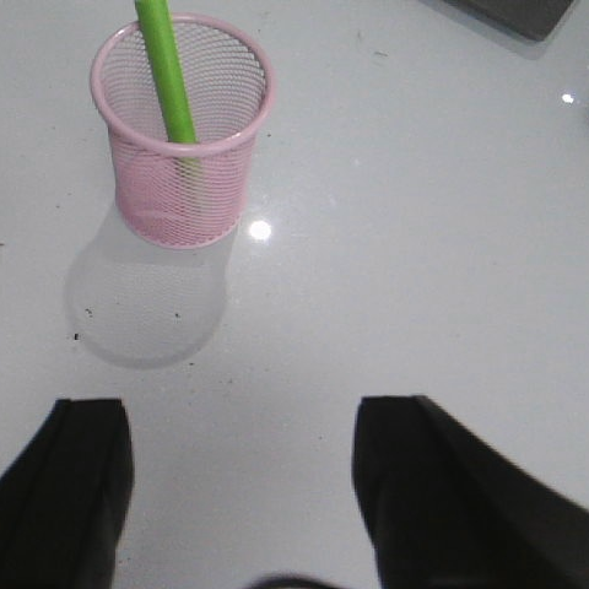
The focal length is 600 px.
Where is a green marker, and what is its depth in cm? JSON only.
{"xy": [153, 33], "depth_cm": 29.4}
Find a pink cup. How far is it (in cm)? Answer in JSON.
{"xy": [178, 193], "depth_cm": 30.9}
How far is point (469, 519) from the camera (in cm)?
8.3
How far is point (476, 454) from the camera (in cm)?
9.0
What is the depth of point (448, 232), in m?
0.383
